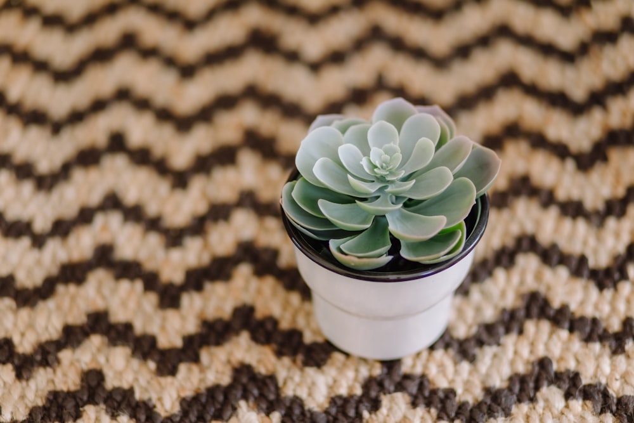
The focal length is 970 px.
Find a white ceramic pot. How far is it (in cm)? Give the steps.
Location: (385, 297)
Edges: (314, 306), (463, 279)
Apparent size = sqrt((463 - 314)^2 + (306 - 279)^2) = 151 px
Actual size: about 7.2 cm
Depth = focal length * actual size / apparent size = 970 * 7.2 / 151 = 46.3 cm
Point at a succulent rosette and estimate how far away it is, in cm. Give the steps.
Location: (388, 184)
Edges: (281, 197), (496, 172)
Apparent size = sqrt((496 - 281)^2 + (197 - 172)^2) = 216 px
Actual size: about 10.1 cm
Depth = focal length * actual size / apparent size = 970 * 10.1 / 216 = 45.4 cm
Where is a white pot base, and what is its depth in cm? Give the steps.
Location: (381, 330)
Edges: (321, 329), (443, 330)
Apparent size = sqrt((443 - 321)^2 + (330 - 329)^2) = 122 px
Actual size: about 6.2 cm
Depth = focal length * actual size / apparent size = 970 * 6.2 / 122 = 49.3 cm
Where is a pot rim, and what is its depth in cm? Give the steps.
Location: (390, 275)
Edges: (303, 252), (478, 241)
Apparent size = sqrt((478 - 303)^2 + (252 - 241)^2) = 175 px
Actual size: about 8.1 cm
Depth = focal length * actual size / apparent size = 970 * 8.1 / 175 = 44.9 cm
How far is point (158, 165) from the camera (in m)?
0.599
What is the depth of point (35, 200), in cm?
57.8
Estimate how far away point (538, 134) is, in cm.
60.1
